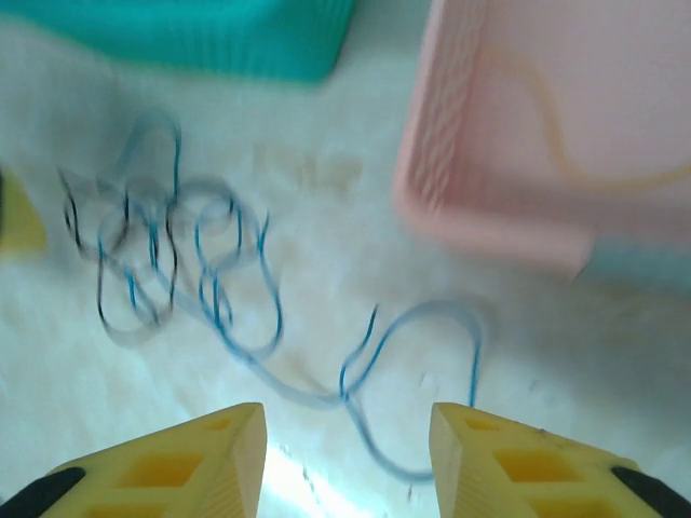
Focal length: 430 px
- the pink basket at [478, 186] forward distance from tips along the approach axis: 6 inches
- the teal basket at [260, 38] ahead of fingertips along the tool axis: 6 inches
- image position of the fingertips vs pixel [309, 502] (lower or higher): higher
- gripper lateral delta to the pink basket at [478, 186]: right by 3 inches
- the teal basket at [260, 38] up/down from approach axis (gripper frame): up by 3 inches
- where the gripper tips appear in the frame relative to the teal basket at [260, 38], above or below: below
